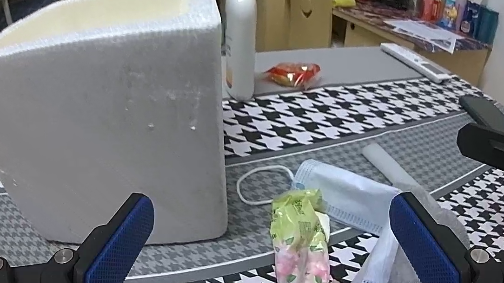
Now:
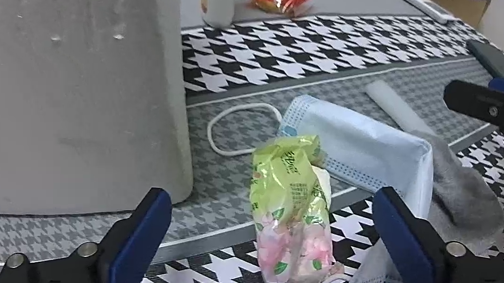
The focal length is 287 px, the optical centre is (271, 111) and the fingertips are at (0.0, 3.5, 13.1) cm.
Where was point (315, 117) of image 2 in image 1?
[317, 176]
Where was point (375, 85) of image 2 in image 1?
[371, 147]
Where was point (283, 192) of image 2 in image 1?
[293, 226]
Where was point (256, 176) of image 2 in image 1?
[275, 216]
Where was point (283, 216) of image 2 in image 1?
[293, 242]
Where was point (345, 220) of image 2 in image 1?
[341, 250]
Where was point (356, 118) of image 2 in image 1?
[349, 175]
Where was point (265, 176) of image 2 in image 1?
[281, 217]
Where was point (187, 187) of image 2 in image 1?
[224, 226]
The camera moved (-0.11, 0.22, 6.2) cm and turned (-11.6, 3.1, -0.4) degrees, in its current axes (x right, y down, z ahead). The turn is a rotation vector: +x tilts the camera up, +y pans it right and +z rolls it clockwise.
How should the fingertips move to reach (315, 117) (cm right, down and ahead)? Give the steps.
In image 1: (317, 176)
Lens distortion: too large to triangulate
Estimated depth ≈ 16.8 cm
Right of the camera = (x - centre x) · depth / focal length = (315 - 271) · 16.8 / 287 = 2.6 cm
Down from the camera = (y - centre y) · depth / focal length = (117 - 111) · 16.8 / 287 = 0.4 cm
From the fingertips = (right, down, depth) - fingertips = (2.6, 0.4, 16.8) - (0.0, 3.5, 13.1) = (2.6, -3.1, 3.7) cm
If I closed now, would that point be between the fingertips? no
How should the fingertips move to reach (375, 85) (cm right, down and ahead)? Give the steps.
In image 1: (371, 147)
Lens distortion: small
With the camera's turn undone = (371, 147) rotated by (11.6, -3.1, 0.4) degrees = (353, 89)
Parallax in x = 353 - 375 = -22 px
Pixels from centre = 353 - 271 = 82 px
Depth = (focal length · move right - pixels from centre · move ahead) / parallax = (287 · (-0.11) - 82 · 6.2) / (-22) = (-31.57 - 508.4) / (-22) = -539.97 / (-22) = 24.5 cm
Right of the camera ≈ 9.4 cm
Down from the camera ≈ -2.4 cm
From the fingertips = (right, down, depth) - fingertips = (9.4, -2.4, 24.5) - (0.0, 3.5, 13.1) = (9.4, -5.9, 11.4) cm
If I closed now, would that point be between the fingertips? no
